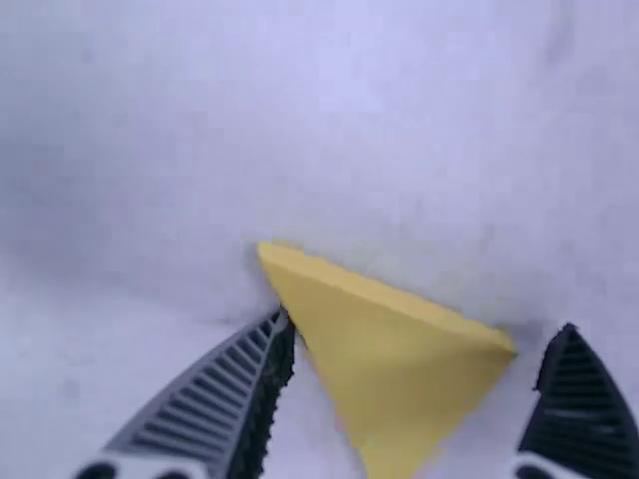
Is point (154, 365) less than 20 cm out from the lens? Reply YES or NO.
YES.
15 cm: is point (637, 316) farther than that from the camera? Reply YES or NO.
NO.
Quick one: depth of point (274, 368) (cm)?
10.6 cm.
